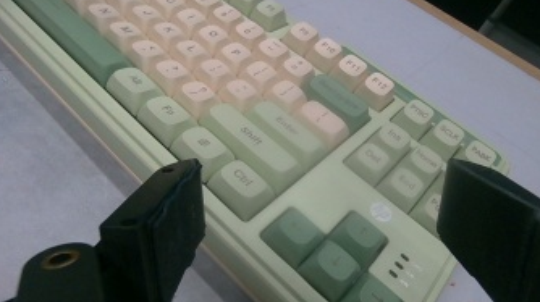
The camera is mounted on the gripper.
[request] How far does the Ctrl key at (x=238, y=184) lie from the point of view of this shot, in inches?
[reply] 5.4 in
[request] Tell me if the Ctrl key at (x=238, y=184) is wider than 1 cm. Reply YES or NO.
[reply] YES
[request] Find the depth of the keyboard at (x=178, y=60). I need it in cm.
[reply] 18.1 cm
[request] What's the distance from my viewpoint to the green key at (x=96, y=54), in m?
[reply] 0.164 m
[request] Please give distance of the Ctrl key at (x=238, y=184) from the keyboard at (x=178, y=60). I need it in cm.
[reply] 8.5 cm
